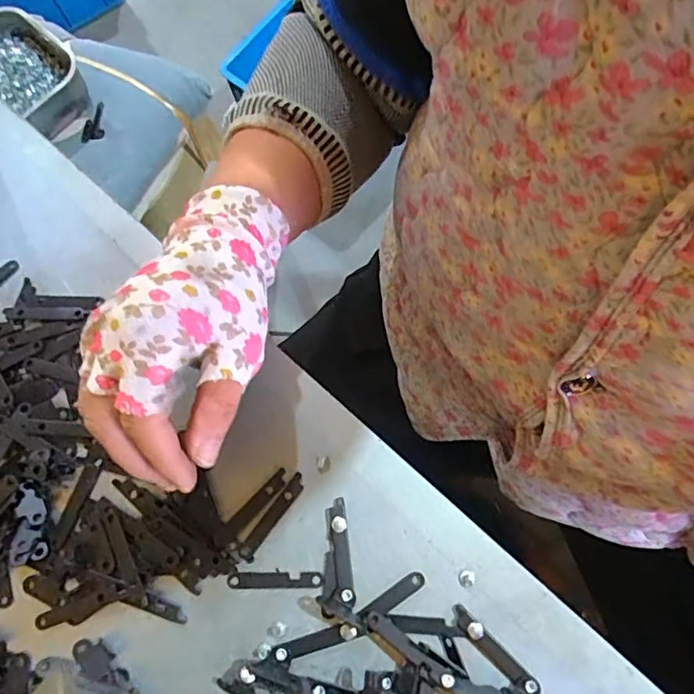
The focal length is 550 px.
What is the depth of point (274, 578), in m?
0.30
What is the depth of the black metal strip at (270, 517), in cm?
31.1
